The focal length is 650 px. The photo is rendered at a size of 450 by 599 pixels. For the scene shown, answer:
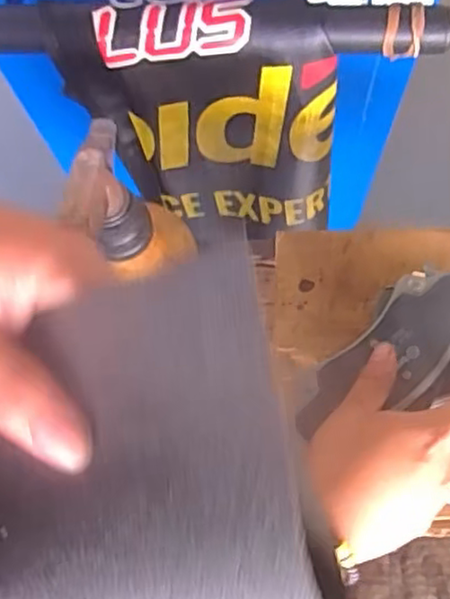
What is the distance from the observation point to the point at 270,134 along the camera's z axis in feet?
2.000

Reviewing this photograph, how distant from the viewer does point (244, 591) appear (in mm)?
173

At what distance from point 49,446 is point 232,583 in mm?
71

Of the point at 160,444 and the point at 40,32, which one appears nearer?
the point at 160,444

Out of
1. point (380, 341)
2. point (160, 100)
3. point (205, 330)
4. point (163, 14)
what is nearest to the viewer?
point (205, 330)

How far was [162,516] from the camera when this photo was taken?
0.187 meters

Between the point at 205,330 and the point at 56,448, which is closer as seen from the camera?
the point at 205,330

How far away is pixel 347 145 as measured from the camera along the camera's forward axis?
83.0cm

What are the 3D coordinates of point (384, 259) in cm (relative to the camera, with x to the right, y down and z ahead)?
(12.9, -3.2, 51.9)

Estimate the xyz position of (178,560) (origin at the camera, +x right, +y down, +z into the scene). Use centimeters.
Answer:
(-1.3, 7.5, 18.4)

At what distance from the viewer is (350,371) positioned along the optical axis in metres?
0.443

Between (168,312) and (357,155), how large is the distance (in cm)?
71.3

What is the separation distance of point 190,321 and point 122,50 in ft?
1.397

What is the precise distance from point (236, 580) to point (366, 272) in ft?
1.235

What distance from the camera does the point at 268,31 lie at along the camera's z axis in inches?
20.93

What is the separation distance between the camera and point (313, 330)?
1.695 feet

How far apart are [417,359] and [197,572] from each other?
11.53 inches

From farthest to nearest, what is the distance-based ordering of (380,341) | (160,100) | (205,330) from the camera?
(160,100), (380,341), (205,330)

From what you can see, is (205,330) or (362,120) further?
(362,120)

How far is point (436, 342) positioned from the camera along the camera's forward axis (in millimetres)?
439

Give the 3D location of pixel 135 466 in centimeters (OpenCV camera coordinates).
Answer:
(-2.7, 5.1, 19.5)

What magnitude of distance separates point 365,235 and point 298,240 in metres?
0.054

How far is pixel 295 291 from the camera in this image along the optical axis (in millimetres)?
519
